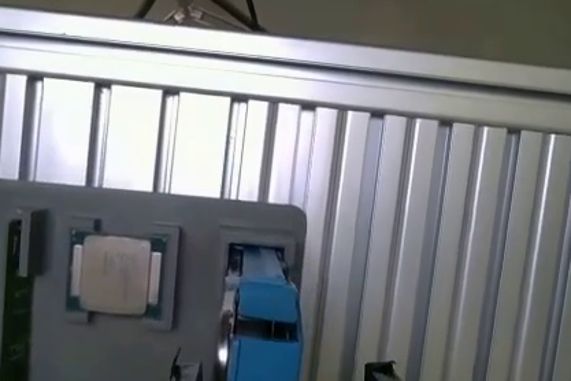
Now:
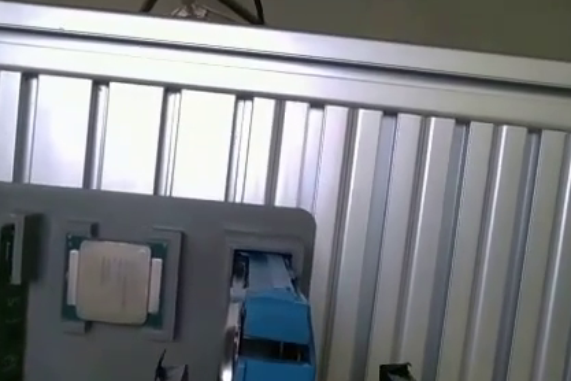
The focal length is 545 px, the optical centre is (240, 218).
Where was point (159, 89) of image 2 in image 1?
[158, 92]
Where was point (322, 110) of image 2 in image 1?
[313, 112]
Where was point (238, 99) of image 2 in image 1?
[233, 101]
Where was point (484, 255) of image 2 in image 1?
[466, 250]
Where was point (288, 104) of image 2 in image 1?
[280, 106]
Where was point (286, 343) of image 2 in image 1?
[277, 322]
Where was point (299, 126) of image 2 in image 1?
[291, 127]
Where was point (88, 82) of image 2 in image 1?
[90, 85]
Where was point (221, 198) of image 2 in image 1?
[217, 195]
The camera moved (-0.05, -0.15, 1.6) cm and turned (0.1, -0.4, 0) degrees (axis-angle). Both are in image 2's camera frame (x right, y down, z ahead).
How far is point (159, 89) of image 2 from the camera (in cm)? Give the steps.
Same point in image 1: (158, 92)
Lens distortion: small
Without the rotation = (158, 92) rotated by (-0.1, 0.4, 0) degrees = (162, 93)
Disparity in y = 93 − 89 = 4 px, too small to triangulate
Estimated depth ≈ 29.4 cm
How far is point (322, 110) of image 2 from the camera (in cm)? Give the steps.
Same point in image 1: (313, 112)
Lens distortion: small
Without the rotation = (313, 112) rotated by (-0.1, 0.4, 0) degrees = (317, 113)
Disparity in x = 317 − 322 = -5 px, too small to triangulate
Estimated depth ≈ 29.7 cm
